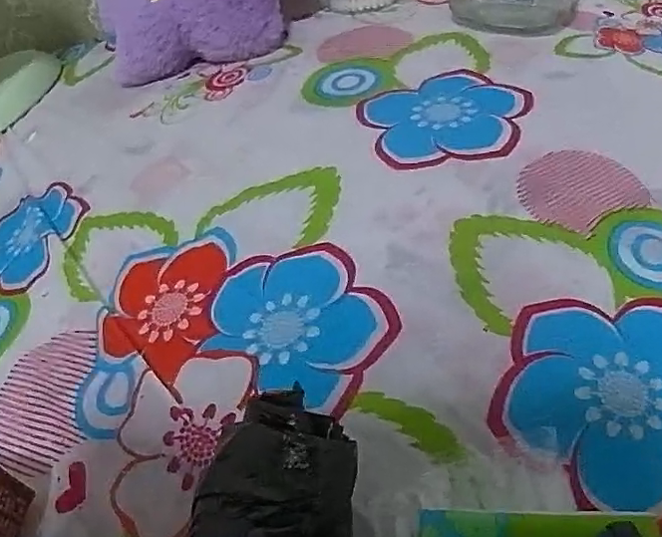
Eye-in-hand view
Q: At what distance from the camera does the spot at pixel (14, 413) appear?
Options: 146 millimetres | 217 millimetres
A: 217 millimetres
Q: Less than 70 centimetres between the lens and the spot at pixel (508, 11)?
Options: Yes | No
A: Yes
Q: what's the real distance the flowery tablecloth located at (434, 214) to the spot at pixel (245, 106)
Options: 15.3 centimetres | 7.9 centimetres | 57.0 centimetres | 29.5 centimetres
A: 15.3 centimetres
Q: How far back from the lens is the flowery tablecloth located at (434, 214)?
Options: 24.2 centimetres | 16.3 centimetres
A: 24.2 centimetres
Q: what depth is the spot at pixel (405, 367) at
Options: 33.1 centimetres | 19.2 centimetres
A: 19.2 centimetres
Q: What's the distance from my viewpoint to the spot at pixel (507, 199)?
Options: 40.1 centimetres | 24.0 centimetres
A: 24.0 centimetres
